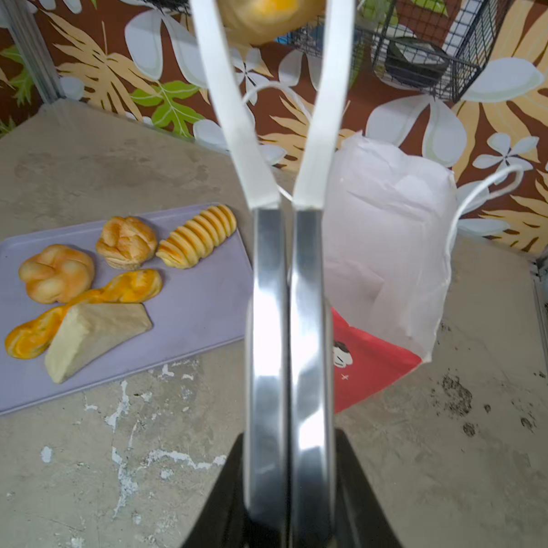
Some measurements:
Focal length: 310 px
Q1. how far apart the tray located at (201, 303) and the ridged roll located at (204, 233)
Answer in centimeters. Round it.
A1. 11 centimeters

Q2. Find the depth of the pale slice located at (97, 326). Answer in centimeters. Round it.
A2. 39 centimeters

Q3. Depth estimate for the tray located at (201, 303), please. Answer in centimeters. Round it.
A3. 49 centimeters

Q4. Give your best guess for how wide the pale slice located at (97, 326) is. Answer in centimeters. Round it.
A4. 7 centimeters

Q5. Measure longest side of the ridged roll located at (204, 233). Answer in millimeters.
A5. 141 millimeters

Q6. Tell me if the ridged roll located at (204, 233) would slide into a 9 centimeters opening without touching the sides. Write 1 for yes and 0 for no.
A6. 1

